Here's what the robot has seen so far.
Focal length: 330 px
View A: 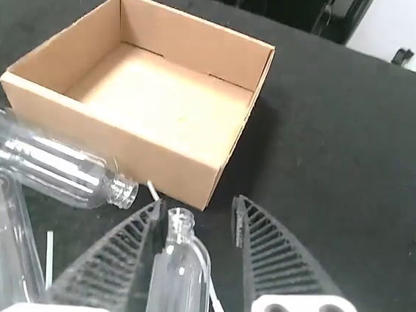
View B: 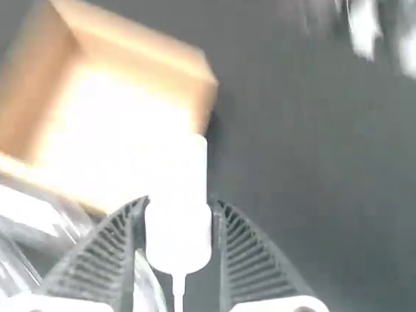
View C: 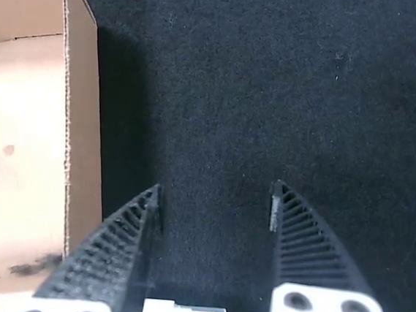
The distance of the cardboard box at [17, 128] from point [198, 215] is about 4.6in.
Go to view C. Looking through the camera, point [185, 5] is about 8.0in away.
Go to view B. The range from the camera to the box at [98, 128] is 12.7in.
